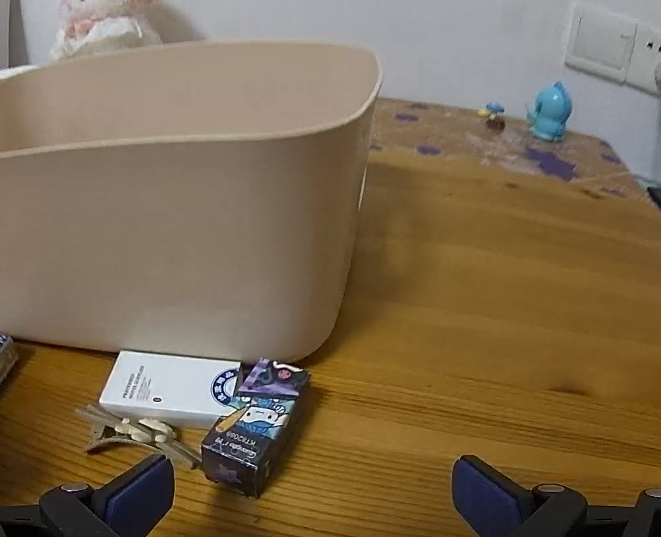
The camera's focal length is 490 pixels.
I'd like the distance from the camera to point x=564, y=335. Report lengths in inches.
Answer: approx. 10 inches
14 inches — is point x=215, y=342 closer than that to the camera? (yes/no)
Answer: yes
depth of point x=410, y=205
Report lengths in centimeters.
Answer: approx. 37 centimeters
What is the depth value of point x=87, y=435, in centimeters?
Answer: approx. 19 centimeters
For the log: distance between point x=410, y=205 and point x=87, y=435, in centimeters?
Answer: approx. 28 centimeters
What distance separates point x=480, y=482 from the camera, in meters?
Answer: approx. 0.11 meters
